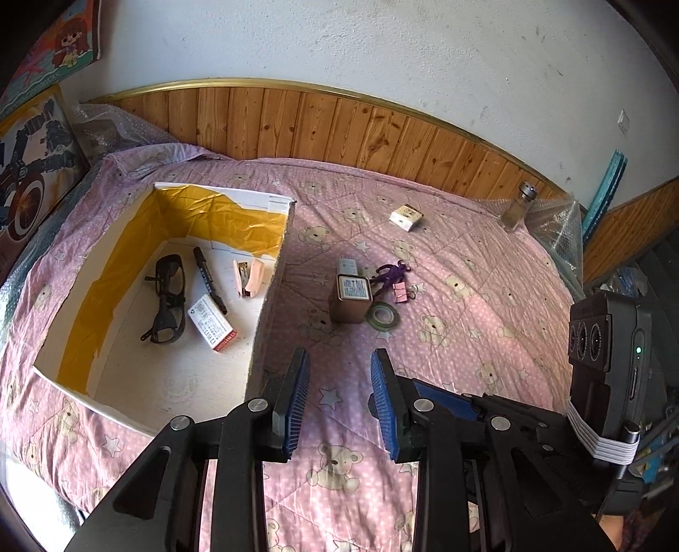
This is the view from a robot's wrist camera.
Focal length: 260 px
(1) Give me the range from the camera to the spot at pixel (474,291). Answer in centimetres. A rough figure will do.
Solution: about 46 centimetres
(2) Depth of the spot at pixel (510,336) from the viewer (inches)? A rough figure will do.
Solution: about 16 inches
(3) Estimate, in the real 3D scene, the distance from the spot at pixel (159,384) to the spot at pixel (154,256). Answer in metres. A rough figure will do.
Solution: about 0.21 metres
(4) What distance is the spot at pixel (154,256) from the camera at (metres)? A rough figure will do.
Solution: about 0.34 metres
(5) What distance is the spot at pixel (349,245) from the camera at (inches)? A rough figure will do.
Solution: about 18 inches
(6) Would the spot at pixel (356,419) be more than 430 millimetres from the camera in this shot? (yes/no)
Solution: no
